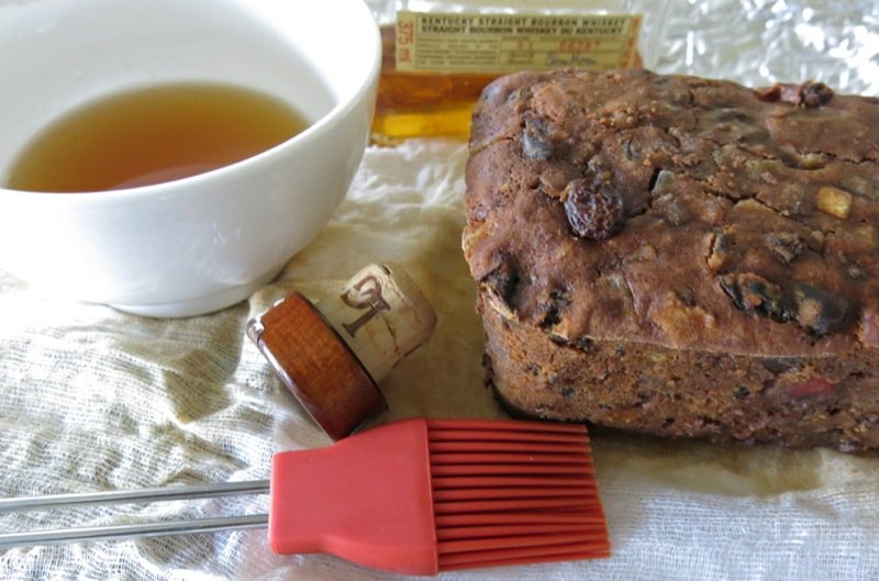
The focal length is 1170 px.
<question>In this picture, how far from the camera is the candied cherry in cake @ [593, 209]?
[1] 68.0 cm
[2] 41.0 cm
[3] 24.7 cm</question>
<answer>3</answer>
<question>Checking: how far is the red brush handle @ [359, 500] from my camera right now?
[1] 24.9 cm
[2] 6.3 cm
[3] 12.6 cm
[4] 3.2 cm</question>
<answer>1</answer>
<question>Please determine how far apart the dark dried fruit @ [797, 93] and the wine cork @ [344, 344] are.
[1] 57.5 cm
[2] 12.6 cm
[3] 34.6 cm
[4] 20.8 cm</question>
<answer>2</answer>
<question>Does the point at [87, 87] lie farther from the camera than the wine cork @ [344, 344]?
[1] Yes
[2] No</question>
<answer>1</answer>
